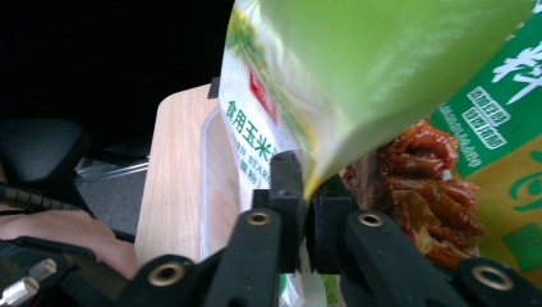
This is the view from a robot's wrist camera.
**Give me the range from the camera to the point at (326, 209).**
7.6 cm

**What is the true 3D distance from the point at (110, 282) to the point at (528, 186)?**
18.0 cm

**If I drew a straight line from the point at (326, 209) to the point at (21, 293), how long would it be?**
11.6 cm

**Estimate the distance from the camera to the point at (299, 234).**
7.8 cm

